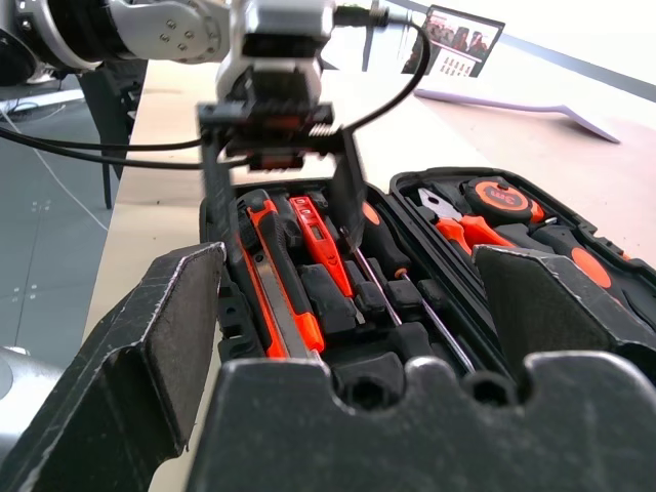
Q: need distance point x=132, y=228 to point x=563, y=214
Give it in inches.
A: 13.9 in
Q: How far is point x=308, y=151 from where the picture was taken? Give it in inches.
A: 10.2 in
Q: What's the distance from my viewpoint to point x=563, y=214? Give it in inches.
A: 13.9 in
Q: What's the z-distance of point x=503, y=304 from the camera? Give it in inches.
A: 3.5 in
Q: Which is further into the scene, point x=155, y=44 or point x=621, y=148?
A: point x=621, y=148
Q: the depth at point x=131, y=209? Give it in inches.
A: 12.4 in
